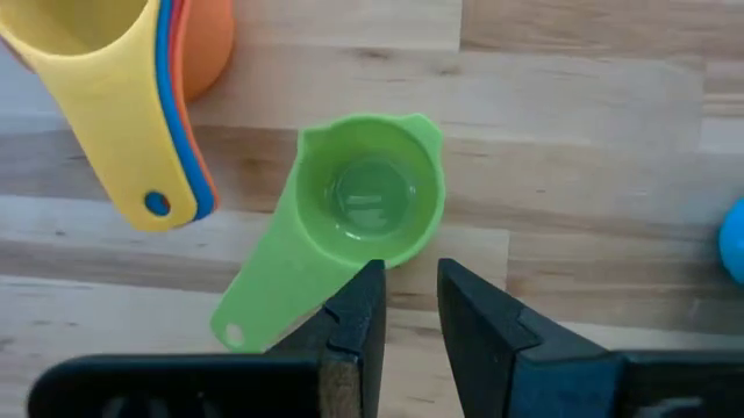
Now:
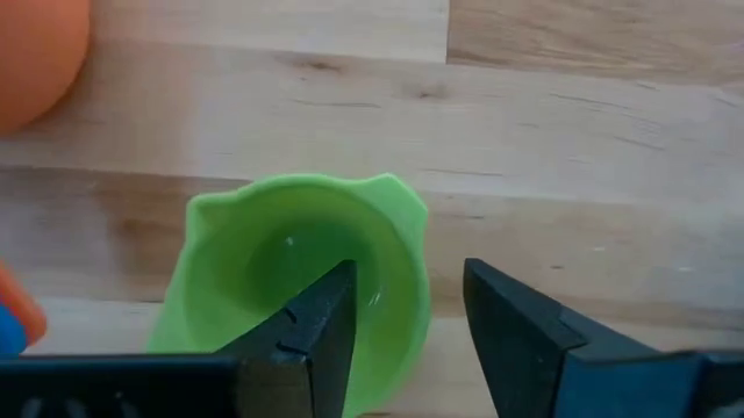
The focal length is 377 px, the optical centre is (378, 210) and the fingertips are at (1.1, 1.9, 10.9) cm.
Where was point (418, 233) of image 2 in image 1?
[437, 149]
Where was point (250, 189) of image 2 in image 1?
[338, 122]
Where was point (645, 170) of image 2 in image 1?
[608, 121]
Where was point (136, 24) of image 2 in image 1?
[261, 33]
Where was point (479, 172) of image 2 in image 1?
[483, 124]
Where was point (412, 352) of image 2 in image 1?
[426, 235]
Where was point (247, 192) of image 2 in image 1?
[336, 123]
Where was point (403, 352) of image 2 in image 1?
[421, 233]
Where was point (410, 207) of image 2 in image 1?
[432, 133]
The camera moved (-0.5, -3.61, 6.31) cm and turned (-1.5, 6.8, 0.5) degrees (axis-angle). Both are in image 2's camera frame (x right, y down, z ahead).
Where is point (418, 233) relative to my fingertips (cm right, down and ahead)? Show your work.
Same point in image 1: (437, 149)
Lens distortion: small
With the camera's turn undone = (437, 149) rotated by (1.5, -6.8, -0.5) degrees = (391, 139)
Parallax in y = 139 − 233 = -94 px
Pixels from centre = 139 − 210 = -71 px
Depth = (focal length × move down − pixels from centre × move ahead) / parallax = (377 × (-3.61) − (-71) × 6.31) / (-94) = (-1360.97 − (-448.01)) / (-94) = -912.96 / (-94) = 9.7 cm
Right of the camera = (x − centre x) × depth / focal length = (418 − 378) × 9.7 / 377 = 1.0 cm
Down from the camera = (y − centre y) × depth / focal length = (233 − 210) × 9.7 / 377 = 0.6 cm
Offset = (right, down, depth) − fingertips = (1.0, 0.6, 9.7) − (1.1, 1.9, 10.9) = (-0.1, -1.3, -1.2) cm
Between the fingers? maybe
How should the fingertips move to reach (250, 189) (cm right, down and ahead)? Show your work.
Same point in image 1: (338, 122)
Lens distortion: small
With the camera's turn undone = (338, 122) rotated by (1.5, -6.8, -0.5) degrees = (291, 110)
Parallax in y = 110 − 189 = -79 px
Pixels from centre = 110 − 210 = -100 px
Depth = (focal length × move down − pixels from centre × move ahead) / parallax = (377 × (-3.61) − (-100) × 6.31) / (-79) = (-1360.97 − (-631)) / (-79) = -729.97 / (-79) = 9.2 cm
Right of the camera = (x − centre x) × depth / focal length = (250 − 378) × 9.2 / 377 = -3.1 cm
Down from the camera = (y − centre y) × depth / focal length = (189 − 210) × 9.2 / 377 = -0.5 cm
Offset = (right, down, depth) − fingertips = (-3.1, -0.5, 9.2) − (1.1, 1.9, 10.9) = (-4.2, -2.4, -1.7) cm
Between the fingers? no
